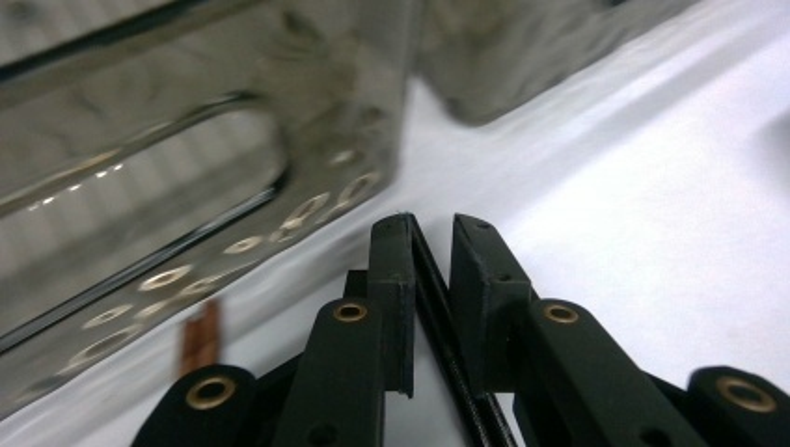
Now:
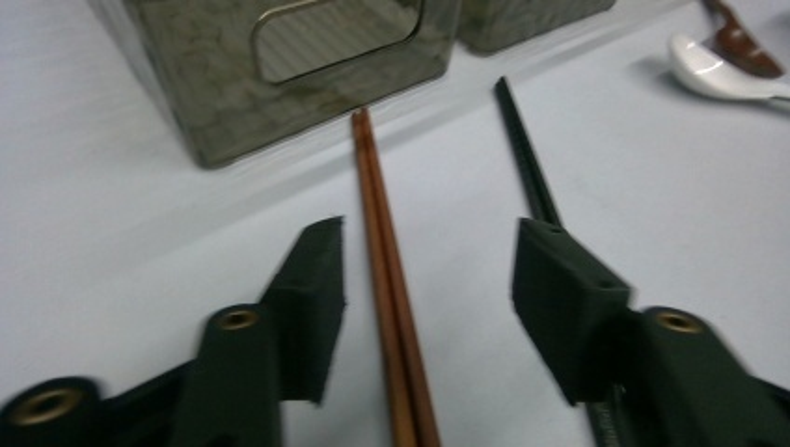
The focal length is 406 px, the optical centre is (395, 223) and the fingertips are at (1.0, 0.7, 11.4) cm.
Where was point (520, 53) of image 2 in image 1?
[551, 109]
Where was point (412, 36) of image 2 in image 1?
[280, 186]
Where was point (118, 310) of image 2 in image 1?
out of view
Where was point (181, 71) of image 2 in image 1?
out of view
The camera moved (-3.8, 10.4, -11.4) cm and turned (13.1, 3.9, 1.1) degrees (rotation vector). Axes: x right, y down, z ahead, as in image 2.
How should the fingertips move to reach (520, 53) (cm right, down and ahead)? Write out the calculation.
Same point in image 1: (551, 109)
Lens distortion: small
With the camera's turn undone = (551, 109) rotated by (-13.1, -3.9, -1.1) degrees = (514, 204)
Disparity in y = 204 − 53 = 151 px
Pixels from centre = 204 − 223 = -19 px
Depth = (focal length × move down − pixels from centre × move ahead) ÷ disparity = (406 × 10.4 − (-19) × (-11.4)) ÷ 151 = (4222.4 − 216.6) ÷ 151 = 4005.8 ÷ 151 = 26.5 cm
Right of the camera ≈ 8.3 cm
Down from the camera ≈ -11.2 cm
From the fingertips = (right, down, depth) − fingertips = (8.3, -11.2, 26.5) − (1.0, 0.7, 11.4) = (7.3, -11.9, 15.1) cm
Between the fingers? no
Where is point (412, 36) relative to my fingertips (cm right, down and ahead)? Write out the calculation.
Same point in image 1: (280, 186)
Lens distortion: small
With the camera's turn undone = (280, 186) rotated by (-13.1, -3.9, -1.1) degrees = (249, 282)
Disparity in y = 282 − 36 = 246 px
Pixels from centre = 282 − 223 = 59 px
Depth = (focal length × move down − pixels from centre × move ahead) ÷ disparity = (406 × 10.4 − 59 × (-11.4)) ÷ 246 = (4222.4 − (-672.6)) ÷ 246 = 4895 ÷ 246 = 19.9 cm
Right of the camera = (x − centre x) × depth ÷ focal length = (412 − 395) × 19.9 ÷ 406 = 0.8 cm
Down from the camera = (y − centre y) × depth ÷ focal length = (36 − 223) × 19.9 ÷ 406 = -9.2 cm
From the fingertips = (right, down, depth) − fingertips = (0.8, -9.2, 19.9) − (1.0, 0.7, 11.4) = (-0.2, -9.9, 8.5) cm
Between the fingers? no
